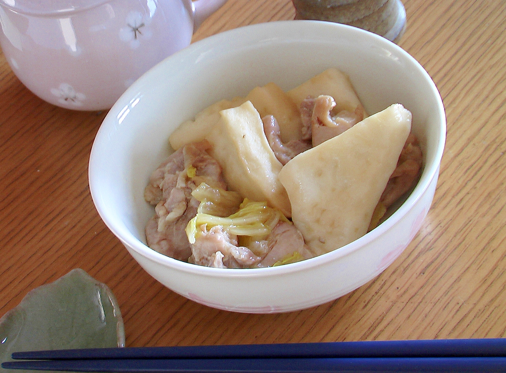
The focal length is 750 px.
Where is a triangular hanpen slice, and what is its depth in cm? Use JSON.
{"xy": [345, 179], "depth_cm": 26.6}
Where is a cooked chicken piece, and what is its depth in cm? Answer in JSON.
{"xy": [178, 197], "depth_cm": 28.7}
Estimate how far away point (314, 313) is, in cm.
27.6
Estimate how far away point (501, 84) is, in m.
0.327
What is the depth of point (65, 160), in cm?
34.4
